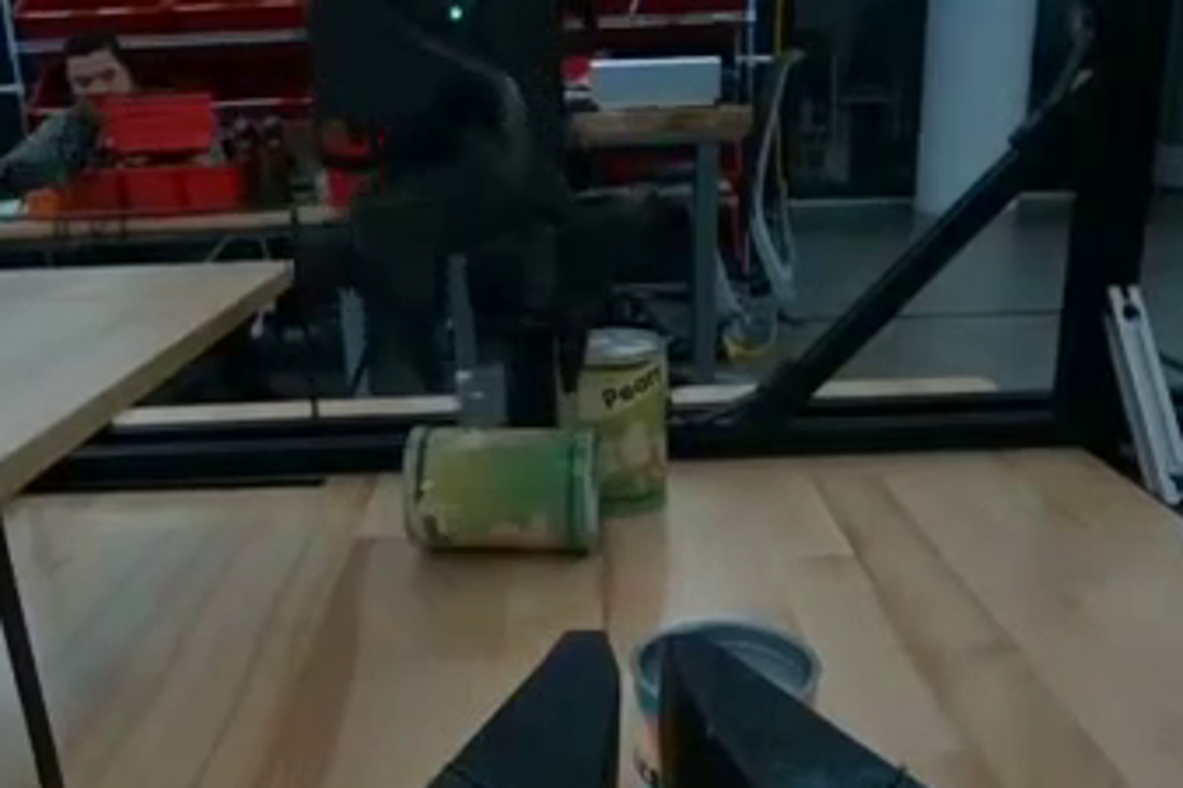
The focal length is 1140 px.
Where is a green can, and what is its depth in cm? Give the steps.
Position in the image: (502, 485)
Edges: (403, 487), (595, 492)
Span in the image = √((595 - 403)² + (492 - 487)²) = 192 px
True span ≈ 10.5 cm
Distance = focal length · true span / span in the image = 1140 · 10.5 / 192 = 62.3 cm
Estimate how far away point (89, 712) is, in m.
0.490
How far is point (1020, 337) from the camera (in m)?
4.235
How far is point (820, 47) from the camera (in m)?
4.763
